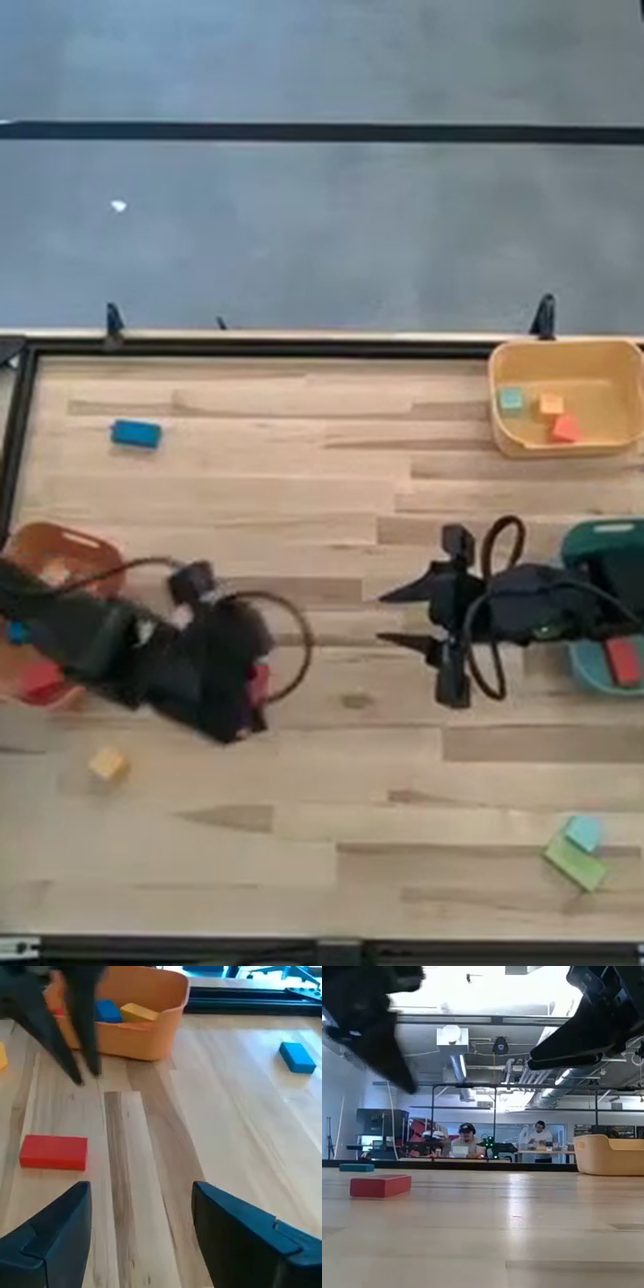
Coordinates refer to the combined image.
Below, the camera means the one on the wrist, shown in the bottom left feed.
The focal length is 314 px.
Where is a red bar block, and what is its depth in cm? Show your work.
Position in the image: (54, 1152)
Endpoints: (20, 1150), (87, 1153)
Apparent span = sqrt((87 - 20)^2 + (1153 - 1150)^2) = 67 px
Real span: about 6.2 cm
Distance from the camera = focal length * real span / apparent span = 314 * 6.2 / 67 = 29.1 cm
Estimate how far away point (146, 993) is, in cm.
48.0
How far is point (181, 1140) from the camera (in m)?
0.33
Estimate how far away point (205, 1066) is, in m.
0.43
